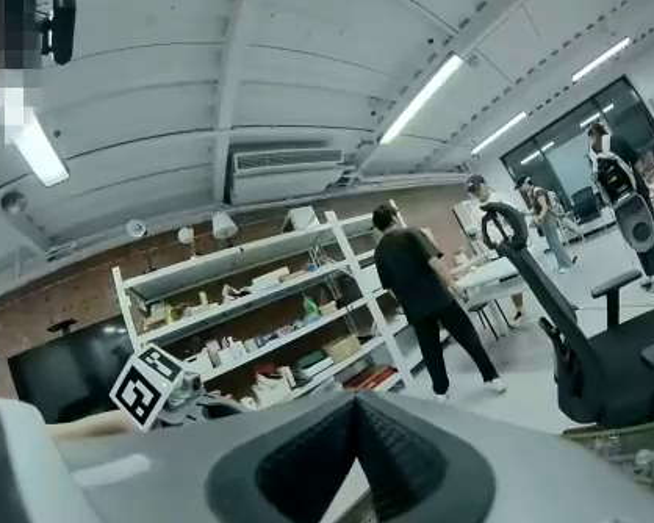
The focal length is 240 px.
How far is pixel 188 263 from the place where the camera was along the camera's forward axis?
1.781m

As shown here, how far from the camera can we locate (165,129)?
1.650m

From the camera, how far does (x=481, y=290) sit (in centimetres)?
198.3

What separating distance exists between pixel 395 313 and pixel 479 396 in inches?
56.38

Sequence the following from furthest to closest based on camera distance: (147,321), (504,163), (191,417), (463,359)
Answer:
(504,163) > (463,359) > (147,321) > (191,417)

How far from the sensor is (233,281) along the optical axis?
241.6cm

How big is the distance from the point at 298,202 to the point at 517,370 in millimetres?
2945

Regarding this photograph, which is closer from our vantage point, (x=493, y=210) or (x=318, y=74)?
(x=493, y=210)

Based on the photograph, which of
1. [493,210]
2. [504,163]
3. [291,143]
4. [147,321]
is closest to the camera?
[493,210]

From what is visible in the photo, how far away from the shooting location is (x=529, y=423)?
2.837 ft

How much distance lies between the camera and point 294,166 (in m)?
2.447

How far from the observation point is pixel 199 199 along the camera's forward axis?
2.729m

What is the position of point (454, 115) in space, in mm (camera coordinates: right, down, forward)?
(1884, -2294, 3008)

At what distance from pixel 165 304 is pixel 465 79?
3.980m

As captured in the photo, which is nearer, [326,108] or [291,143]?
[326,108]

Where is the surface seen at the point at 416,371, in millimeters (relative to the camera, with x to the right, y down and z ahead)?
(947, 1190, 2263)

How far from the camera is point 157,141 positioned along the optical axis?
160.4 centimetres

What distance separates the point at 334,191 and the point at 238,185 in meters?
1.371

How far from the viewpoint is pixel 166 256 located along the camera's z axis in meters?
2.285

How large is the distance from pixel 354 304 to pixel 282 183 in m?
1.551

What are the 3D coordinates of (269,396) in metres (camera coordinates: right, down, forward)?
(-0.451, 1.007, 1.624)

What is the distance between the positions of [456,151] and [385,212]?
3464 millimetres

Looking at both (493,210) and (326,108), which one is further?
(326,108)
